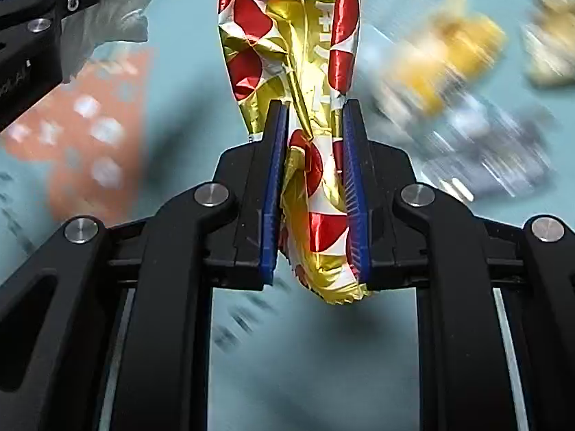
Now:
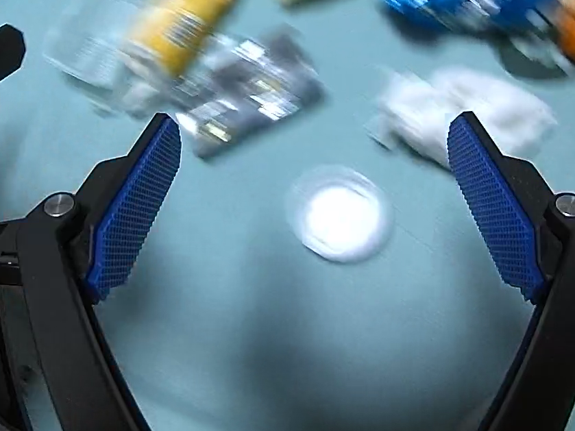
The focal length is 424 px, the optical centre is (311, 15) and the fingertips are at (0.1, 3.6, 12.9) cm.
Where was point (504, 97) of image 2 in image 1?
out of view
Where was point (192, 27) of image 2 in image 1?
[455, 83]
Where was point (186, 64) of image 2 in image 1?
[437, 116]
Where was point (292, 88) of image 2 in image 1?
[528, 167]
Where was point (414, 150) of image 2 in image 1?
out of view
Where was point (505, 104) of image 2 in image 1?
out of view
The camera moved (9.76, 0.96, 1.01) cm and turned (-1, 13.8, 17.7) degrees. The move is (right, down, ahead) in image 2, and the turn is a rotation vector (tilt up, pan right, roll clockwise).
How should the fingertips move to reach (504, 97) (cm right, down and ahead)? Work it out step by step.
Match in image 1: out of view, so can't triangulate
Depth by eye ~ 17.6 cm
Right of the camera ~ 8.7 cm
Down from the camera ~ 3.7 cm
From the fingertips = (right, down, depth) - fingertips = (8.7, 3.7, 17.6) - (0.1, 3.6, 12.9) = (8.6, 0.1, 4.7) cm
Between the fingers? no
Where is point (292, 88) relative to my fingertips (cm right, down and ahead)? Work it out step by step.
Match in image 1: (528, 167)
Lens distortion: too large to triangulate
Depth by eye ~ 21.7 cm
Right of the camera = (x - centre x) * depth / focal length = (292 - 311) * 21.7 / 424 = -1.0 cm
Down from the camera = (y - centre y) * depth / focal length = (88 - 15) * 21.7 / 424 = 3.7 cm
From the fingertips = (right, down, depth) - fingertips = (-1.0, 3.7, 21.7) - (0.1, 3.6, 12.9) = (-1.1, 0.1, 8.8) cm
Between the fingers? no
